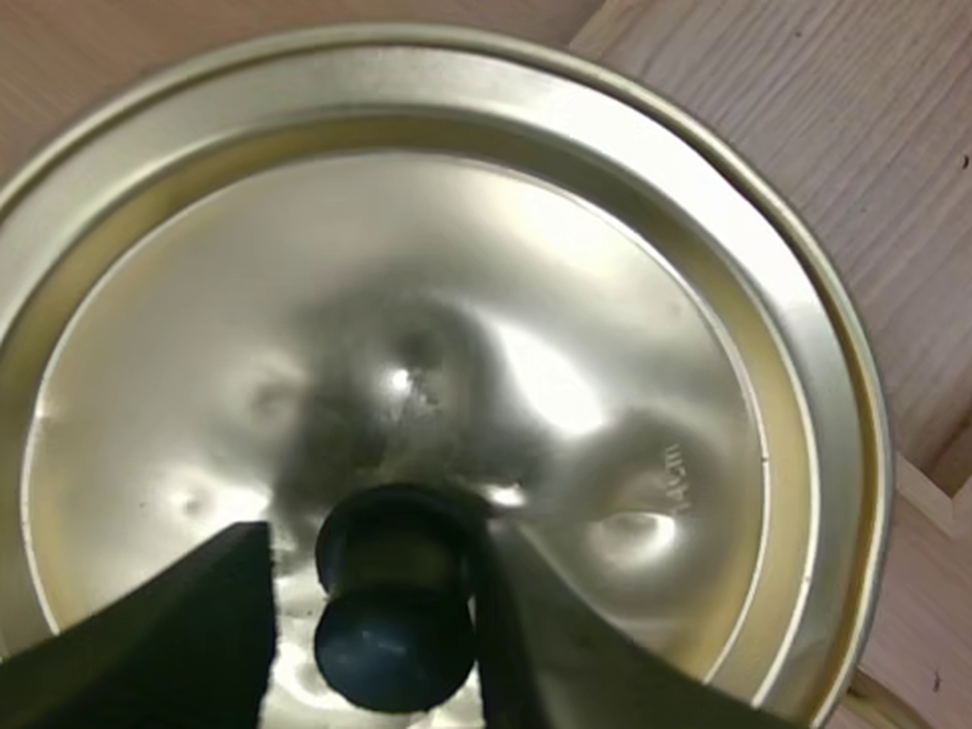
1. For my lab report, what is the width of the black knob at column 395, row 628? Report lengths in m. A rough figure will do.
Around 0.02 m, I'd say.
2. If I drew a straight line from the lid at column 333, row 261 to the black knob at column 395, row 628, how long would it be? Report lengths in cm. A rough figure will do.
Approximately 6 cm.
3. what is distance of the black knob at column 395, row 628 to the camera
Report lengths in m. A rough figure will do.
That's 0.10 m.
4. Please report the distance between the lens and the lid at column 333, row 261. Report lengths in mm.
Roughly 126 mm from the viewpoint.
